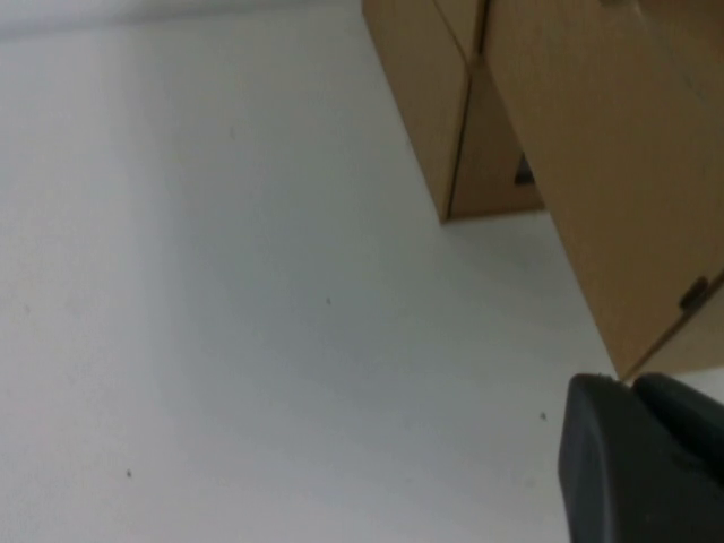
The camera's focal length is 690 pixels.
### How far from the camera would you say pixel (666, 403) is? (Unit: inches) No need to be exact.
It's 4 in away.

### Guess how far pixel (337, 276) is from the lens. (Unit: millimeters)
That's 451 mm.

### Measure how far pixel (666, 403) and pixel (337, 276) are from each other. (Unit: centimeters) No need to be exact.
Best guess: 35 cm.

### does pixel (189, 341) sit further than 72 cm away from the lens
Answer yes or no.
No.

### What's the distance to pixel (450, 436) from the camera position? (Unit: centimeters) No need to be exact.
Pixel (450, 436) sits about 37 cm away.

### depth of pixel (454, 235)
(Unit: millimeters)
Depth: 462 mm.

